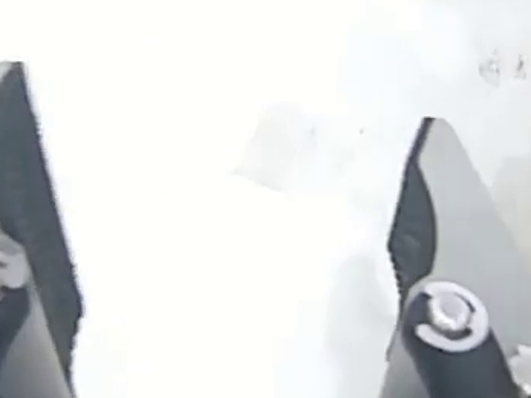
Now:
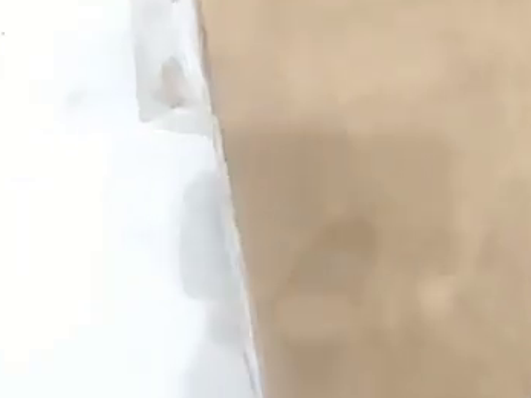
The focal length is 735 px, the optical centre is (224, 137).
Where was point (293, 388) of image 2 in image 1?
out of view
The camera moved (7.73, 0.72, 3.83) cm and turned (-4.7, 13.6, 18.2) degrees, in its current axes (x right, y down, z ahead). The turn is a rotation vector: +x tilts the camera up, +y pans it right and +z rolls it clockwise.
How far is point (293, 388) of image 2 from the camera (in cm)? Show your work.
Same point in image 1: out of view, so can't triangulate
Estimated depth: about 18.2 cm
